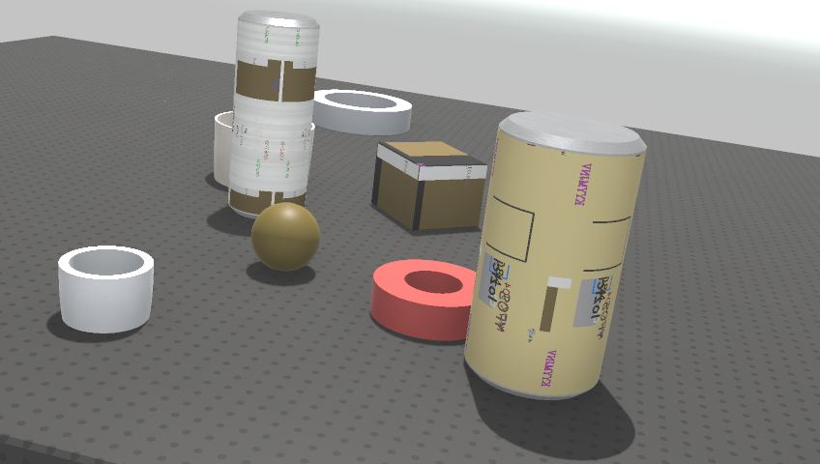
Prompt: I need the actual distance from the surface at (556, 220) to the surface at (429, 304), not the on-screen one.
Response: 3.9 in

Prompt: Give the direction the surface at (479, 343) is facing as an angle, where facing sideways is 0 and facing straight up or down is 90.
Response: 0°

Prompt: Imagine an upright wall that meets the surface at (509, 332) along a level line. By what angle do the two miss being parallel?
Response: 0°

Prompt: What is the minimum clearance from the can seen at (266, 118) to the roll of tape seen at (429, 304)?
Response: 5.0 in

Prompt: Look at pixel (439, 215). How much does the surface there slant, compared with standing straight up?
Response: 0°

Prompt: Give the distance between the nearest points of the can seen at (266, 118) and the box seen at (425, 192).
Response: 2.3 in

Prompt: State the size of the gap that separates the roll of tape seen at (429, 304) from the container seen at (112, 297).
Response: 4.4 in

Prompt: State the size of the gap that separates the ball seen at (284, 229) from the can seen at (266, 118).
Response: 2.5 in

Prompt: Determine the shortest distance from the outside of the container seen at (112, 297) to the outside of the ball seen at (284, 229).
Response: 2.9 in

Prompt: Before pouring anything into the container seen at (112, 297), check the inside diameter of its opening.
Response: 1.4 in

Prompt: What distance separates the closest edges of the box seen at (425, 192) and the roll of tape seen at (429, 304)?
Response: 4.2 in

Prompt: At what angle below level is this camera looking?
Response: 19°

